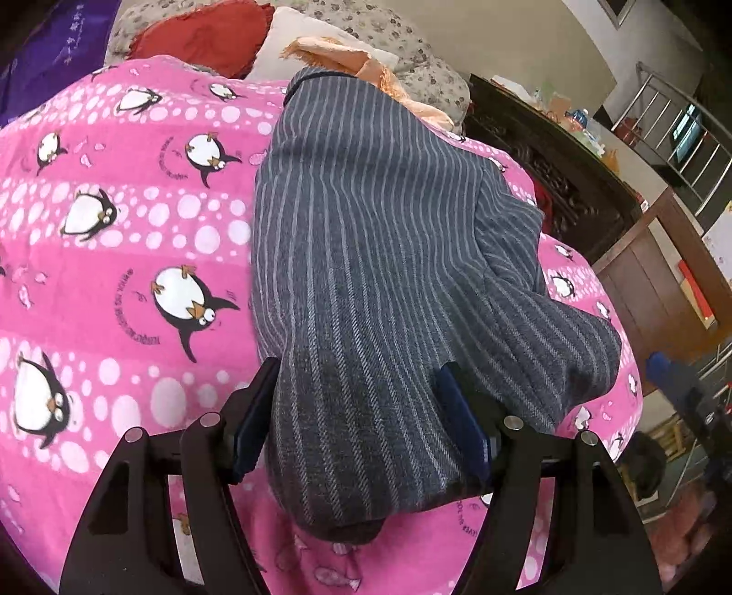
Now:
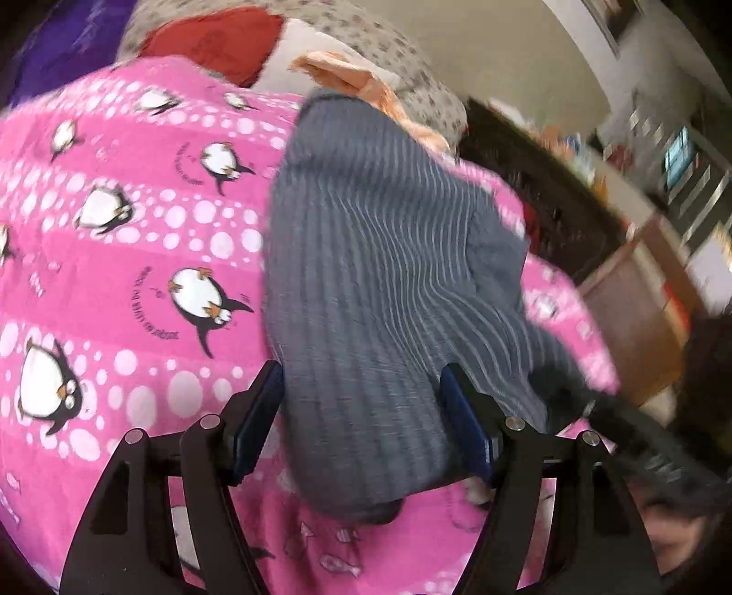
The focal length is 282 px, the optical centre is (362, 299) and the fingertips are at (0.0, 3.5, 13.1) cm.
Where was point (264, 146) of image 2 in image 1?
[250, 133]
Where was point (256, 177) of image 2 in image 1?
[243, 165]
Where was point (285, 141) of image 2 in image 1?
[272, 125]
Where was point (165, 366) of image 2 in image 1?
[148, 373]
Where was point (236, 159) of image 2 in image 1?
[221, 149]
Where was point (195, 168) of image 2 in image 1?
[179, 162]
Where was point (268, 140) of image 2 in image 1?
[255, 126]
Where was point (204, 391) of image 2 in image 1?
[188, 398]
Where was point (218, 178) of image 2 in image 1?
[203, 170]
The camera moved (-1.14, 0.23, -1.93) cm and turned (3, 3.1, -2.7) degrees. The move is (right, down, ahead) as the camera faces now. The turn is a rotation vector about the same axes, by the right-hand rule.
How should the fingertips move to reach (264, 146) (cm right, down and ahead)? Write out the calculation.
Match in image 1: (250, 133)
Lens distortion: too large to triangulate
Estimated depth ≈ 23.1 cm
Right of the camera ≈ -9.4 cm
Down from the camera ≈ -14.7 cm
From the fingertips = (right, down, depth) − fingertips = (-9.4, -14.7, 23.1) − (0.0, 3.5, 13.1) = (-9.4, -18.2, 10.0) cm
Between the fingers? no
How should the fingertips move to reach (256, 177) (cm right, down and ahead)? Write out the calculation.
Match in image 1: (243, 165)
Lens distortion: too large to triangulate
Estimated depth ≈ 22.3 cm
Right of the camera ≈ -9.5 cm
Down from the camera ≈ -10.9 cm
From the fingertips = (right, down, depth) − fingertips = (-9.5, -10.9, 22.3) − (0.0, 3.5, 13.1) = (-9.5, -14.4, 9.2) cm
Between the fingers? no
